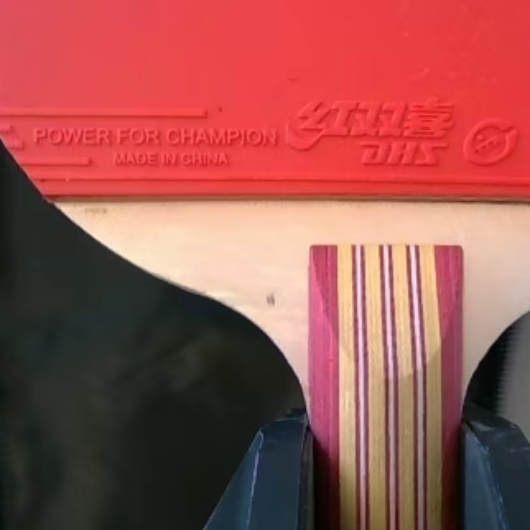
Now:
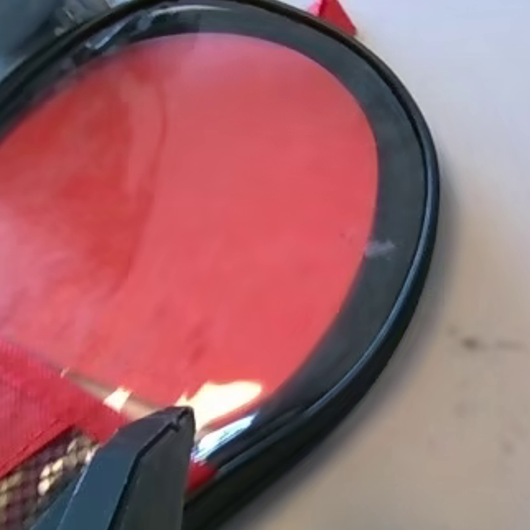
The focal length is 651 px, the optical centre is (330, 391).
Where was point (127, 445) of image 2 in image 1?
on the gripper
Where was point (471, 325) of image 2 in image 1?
out of view
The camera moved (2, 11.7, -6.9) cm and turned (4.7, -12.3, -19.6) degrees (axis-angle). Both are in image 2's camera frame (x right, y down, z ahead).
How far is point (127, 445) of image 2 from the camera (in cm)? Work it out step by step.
Same point in image 1: it moves with the camera, so can't triangulate
Depth by eye ≈ 9.9 cm
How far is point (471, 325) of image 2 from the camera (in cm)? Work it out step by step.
Same point in image 1: out of view, so can't triangulate
Depth by eye ≈ 19.8 cm
